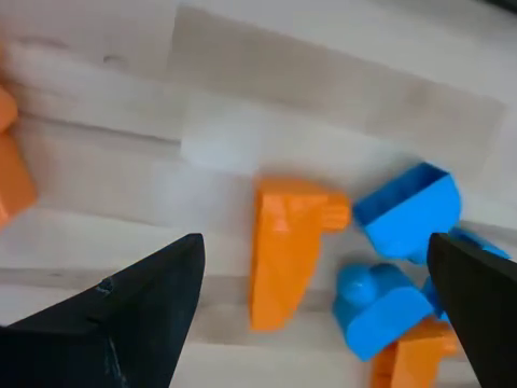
- the orange block near (304, 210) depth (from camera): 20.7 cm
- the blue block near (382, 306) depth (from camera): 23.9 cm
- width (the blue block near (382, 306)): 5.8 cm
